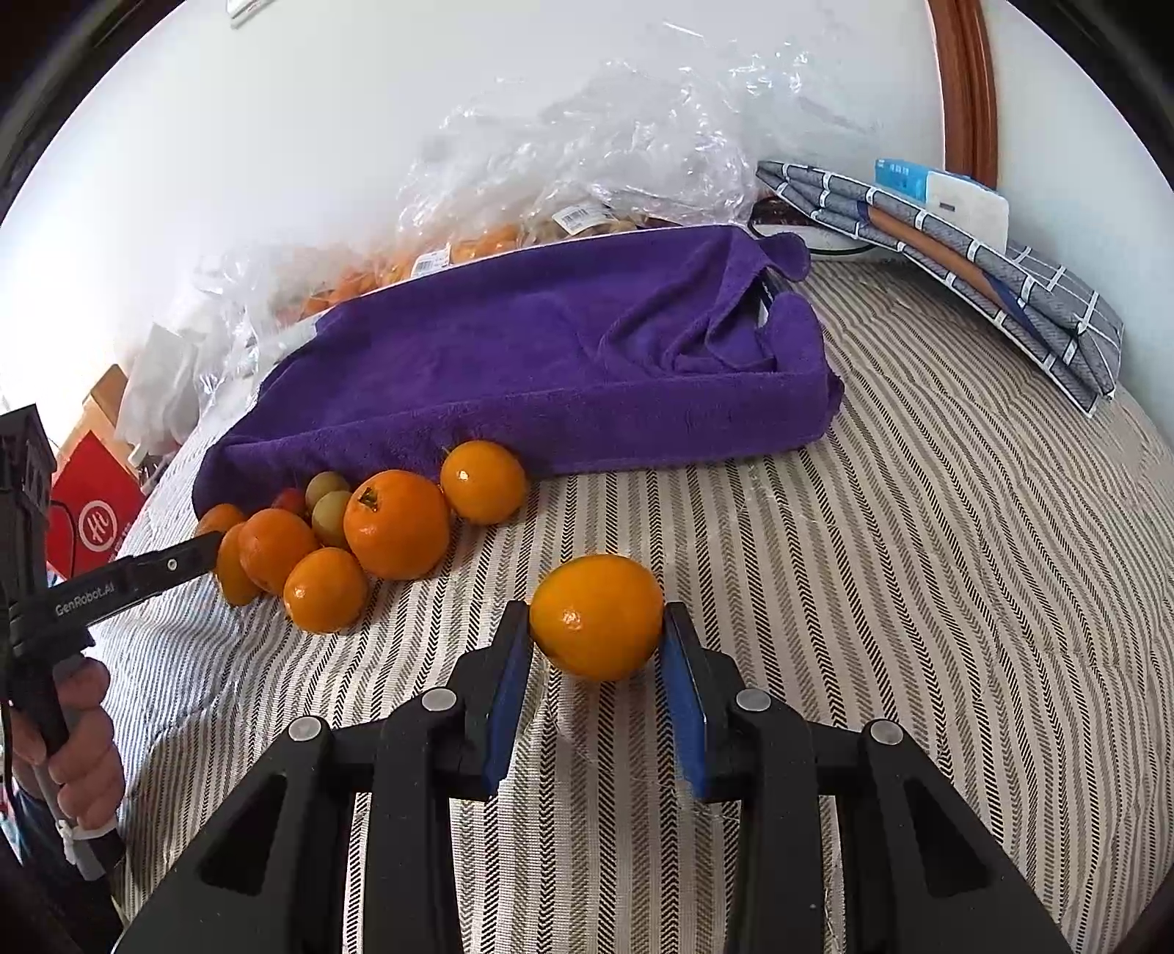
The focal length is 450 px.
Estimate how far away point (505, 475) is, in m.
0.16
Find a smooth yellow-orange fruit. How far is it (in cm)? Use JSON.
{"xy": [596, 610], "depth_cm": 10.3}
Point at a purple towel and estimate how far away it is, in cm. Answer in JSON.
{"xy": [617, 352], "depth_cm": 22.5}
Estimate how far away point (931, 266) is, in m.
0.21
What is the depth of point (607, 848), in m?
0.09
